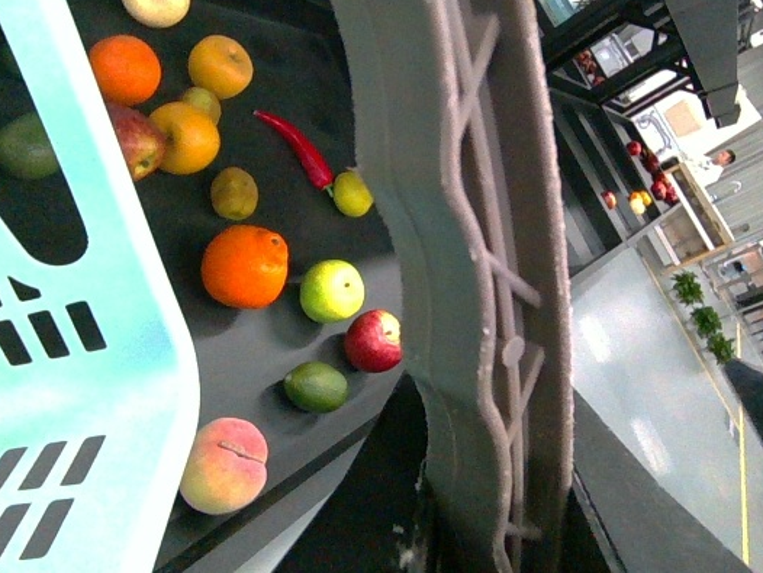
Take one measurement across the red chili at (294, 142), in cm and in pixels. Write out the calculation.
Real size ≈ 13.6 cm
Opposite edges: (270, 113), (330, 185)
Apparent size = √((330 − 270)² + (185 − 113)²) = 94 px
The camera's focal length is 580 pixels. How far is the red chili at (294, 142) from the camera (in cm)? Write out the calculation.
Depth = focal length × real size / apparent size = 580 × 13.6 / 94 = 83.9 cm
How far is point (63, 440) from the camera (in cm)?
22.9
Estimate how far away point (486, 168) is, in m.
0.063
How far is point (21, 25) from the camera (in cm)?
19.1
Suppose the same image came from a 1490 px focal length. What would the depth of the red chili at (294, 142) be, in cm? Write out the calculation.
Depth = focal length × real size / apparent size = 1490 × 13.6 / 94 = 215.6 cm
